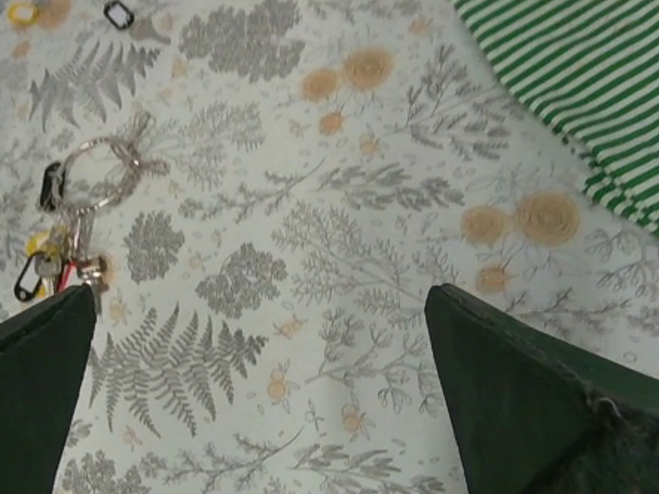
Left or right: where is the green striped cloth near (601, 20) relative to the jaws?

Right.

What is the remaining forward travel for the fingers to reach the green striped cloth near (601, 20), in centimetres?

Approx. 28.4 cm.

